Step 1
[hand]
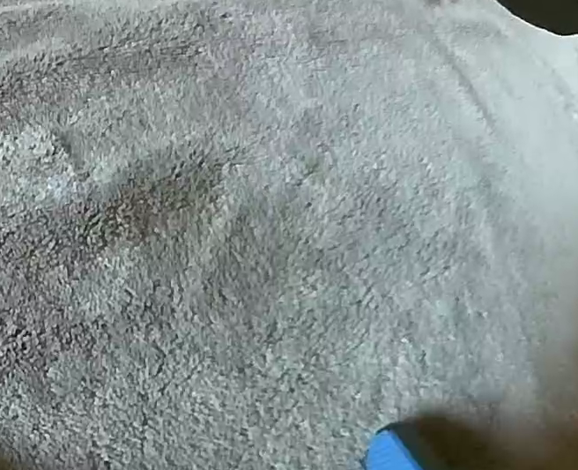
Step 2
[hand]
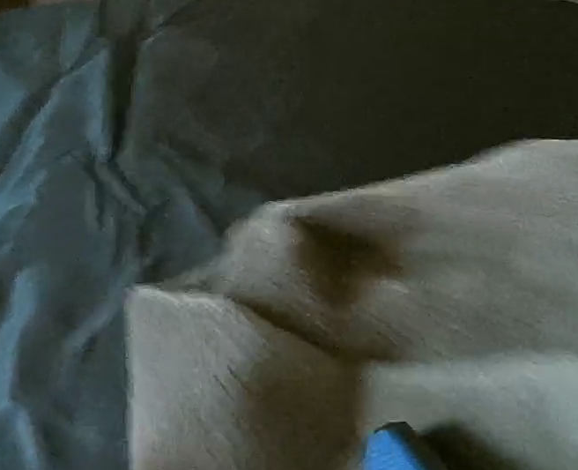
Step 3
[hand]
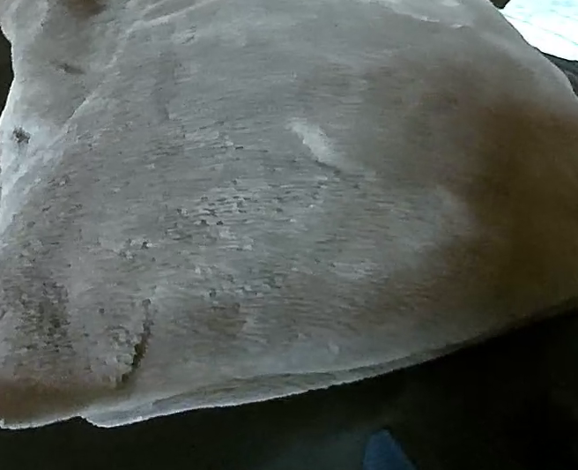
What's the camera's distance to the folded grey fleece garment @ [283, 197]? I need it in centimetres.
15.0
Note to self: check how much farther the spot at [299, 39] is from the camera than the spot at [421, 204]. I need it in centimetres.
4.4
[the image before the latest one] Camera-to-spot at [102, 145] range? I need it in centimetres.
23.0
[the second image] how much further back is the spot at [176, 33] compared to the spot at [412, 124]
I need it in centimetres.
5.6
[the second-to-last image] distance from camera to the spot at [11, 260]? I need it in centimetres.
19.4
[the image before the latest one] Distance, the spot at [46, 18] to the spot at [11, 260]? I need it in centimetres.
20.7
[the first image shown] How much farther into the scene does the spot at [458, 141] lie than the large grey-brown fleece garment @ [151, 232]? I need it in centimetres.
6.5
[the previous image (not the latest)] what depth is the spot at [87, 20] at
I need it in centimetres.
30.7
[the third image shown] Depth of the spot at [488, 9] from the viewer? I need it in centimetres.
22.4
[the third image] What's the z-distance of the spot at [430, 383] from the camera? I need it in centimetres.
17.5
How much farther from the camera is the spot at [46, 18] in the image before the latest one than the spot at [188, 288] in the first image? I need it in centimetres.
20.3
